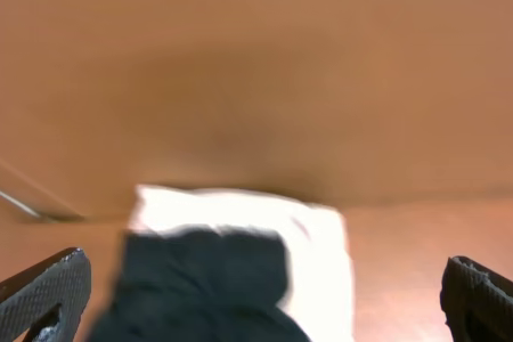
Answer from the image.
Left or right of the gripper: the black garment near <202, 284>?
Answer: Left, as far as I can tell.
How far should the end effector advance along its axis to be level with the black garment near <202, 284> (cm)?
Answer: The black garment near <202, 284> is 22.0 cm ahead.
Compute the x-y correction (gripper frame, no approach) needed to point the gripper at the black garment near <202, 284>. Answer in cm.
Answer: It's 7.1 cm left and 24.8 cm down in the gripper's frame.
